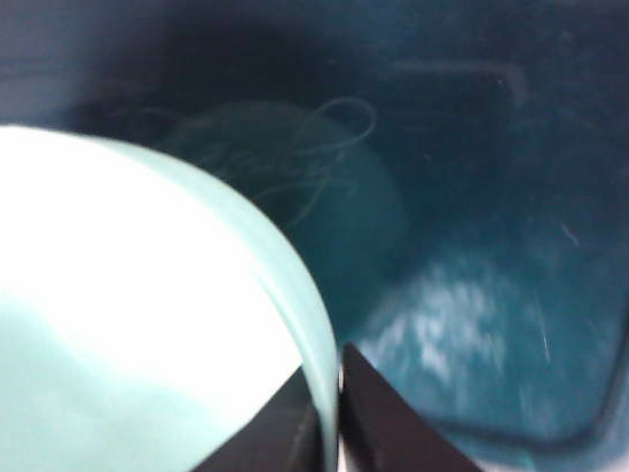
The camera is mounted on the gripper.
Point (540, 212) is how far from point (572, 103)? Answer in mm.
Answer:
29 mm.
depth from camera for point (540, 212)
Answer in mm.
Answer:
140 mm.
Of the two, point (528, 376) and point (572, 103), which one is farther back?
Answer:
Point (528, 376).
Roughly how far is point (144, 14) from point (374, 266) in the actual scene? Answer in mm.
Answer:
99 mm.
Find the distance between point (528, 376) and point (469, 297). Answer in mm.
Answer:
30 mm.
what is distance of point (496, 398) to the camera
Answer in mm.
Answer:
157 mm.
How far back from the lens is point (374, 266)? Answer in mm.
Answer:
156 mm.
